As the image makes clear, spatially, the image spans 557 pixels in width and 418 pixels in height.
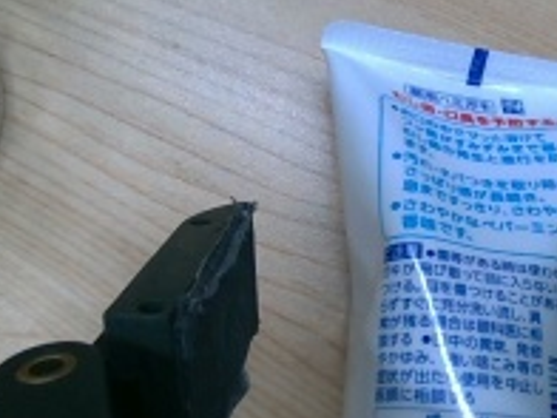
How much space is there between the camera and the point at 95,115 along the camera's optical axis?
140 millimetres

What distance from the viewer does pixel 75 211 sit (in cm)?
13.4

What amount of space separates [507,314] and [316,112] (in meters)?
0.064

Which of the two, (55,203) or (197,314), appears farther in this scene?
(55,203)

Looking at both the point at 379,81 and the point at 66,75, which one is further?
the point at 66,75

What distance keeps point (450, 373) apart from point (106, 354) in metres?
0.047

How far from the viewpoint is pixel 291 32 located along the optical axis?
0.141 meters

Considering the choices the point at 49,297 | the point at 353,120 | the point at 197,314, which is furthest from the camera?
the point at 49,297

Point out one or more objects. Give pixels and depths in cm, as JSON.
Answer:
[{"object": "white toothpaste tube", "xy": [464, 240], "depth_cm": 8.2}]

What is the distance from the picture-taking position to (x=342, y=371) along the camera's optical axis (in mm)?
120

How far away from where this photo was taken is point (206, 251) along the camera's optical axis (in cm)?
8.4

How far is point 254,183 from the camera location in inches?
5.22

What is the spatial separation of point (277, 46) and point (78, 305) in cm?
6.9

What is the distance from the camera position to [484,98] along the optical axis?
10.1 centimetres

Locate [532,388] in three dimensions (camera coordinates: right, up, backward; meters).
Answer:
(0.038, -0.027, -0.086)

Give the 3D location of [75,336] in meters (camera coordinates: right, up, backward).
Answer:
(-0.039, -0.025, -0.127)

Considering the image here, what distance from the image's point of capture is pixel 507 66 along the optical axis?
10.7 cm

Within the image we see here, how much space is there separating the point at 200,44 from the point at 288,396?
0.079m
